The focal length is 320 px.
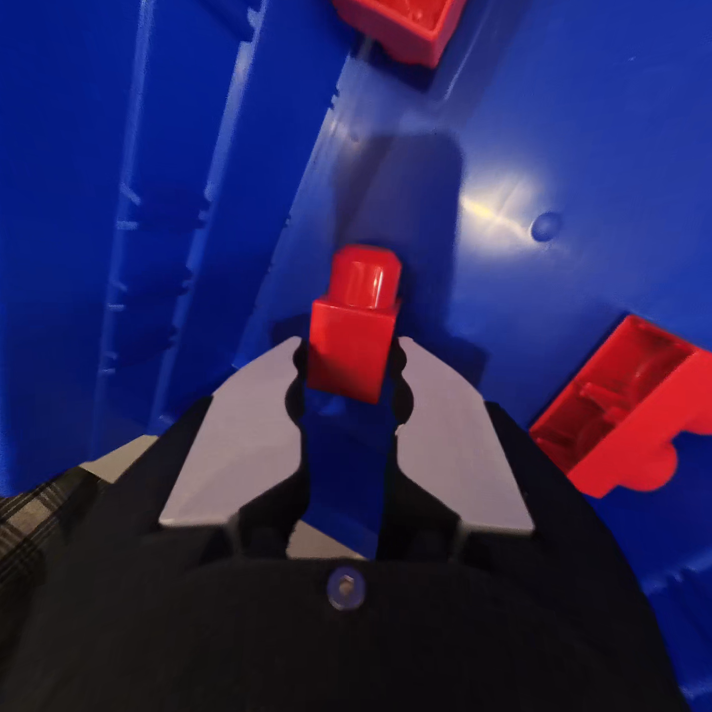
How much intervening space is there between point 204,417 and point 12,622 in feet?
1.391

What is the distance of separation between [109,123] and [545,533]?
0.374 feet

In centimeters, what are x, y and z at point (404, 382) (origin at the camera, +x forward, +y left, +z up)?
(10.0, -1.5, -0.9)

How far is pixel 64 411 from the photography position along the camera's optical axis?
91 mm

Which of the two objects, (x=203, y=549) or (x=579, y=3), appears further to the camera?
(x=579, y=3)

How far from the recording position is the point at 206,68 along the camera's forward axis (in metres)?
0.073

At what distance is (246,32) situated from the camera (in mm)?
76

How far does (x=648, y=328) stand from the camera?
11.9cm

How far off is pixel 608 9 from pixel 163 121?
0.423 ft

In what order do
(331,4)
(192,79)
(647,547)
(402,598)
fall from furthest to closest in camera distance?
(647,547)
(331,4)
(192,79)
(402,598)

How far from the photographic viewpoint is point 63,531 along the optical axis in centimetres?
33.9

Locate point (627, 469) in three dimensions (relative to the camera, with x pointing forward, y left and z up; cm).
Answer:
(11.9, -9.9, -4.2)

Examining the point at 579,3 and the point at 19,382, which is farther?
the point at 579,3

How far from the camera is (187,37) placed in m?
0.066

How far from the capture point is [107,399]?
10.5 cm

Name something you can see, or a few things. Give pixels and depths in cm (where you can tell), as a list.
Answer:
- bigger red block (630, 404)
- small red block (347, 350): 12.4 cm
- bin (588, 167): 11.4 cm

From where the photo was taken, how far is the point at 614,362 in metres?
0.131

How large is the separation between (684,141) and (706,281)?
1.88 inches
